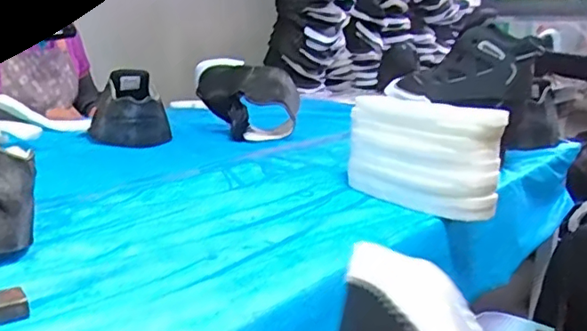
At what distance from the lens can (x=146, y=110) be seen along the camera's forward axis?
1252mm

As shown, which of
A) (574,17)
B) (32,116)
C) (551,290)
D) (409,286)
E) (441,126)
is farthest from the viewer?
(574,17)

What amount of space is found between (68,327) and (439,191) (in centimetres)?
56.3

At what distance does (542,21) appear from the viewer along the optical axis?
8.398ft

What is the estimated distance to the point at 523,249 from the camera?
114.3cm

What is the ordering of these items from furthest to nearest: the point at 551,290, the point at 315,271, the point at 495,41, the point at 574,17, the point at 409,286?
the point at 574,17, the point at 551,290, the point at 495,41, the point at 315,271, the point at 409,286

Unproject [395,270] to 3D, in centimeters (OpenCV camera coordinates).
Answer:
(5.2, 5.4, 29.4)

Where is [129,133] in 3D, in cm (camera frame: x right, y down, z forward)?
(-36.1, -6.9, 125.7)

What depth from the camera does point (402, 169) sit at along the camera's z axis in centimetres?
90.7

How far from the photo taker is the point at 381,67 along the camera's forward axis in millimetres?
2293

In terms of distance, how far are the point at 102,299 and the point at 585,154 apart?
78.54 inches

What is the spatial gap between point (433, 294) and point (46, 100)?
1.719 m

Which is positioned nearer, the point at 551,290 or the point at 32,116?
the point at 551,290

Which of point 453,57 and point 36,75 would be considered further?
point 36,75

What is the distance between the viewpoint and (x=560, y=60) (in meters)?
2.068

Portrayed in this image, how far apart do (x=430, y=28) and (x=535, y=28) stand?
604 millimetres

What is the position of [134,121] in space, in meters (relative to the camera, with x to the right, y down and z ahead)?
(-0.343, -0.095, 1.236)

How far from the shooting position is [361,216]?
0.851 meters

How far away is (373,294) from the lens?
0.294 m

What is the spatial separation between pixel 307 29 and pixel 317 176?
104.9 cm

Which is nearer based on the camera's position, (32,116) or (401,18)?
(32,116)

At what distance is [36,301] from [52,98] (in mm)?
1334

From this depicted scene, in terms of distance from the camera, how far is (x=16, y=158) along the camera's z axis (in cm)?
69.8
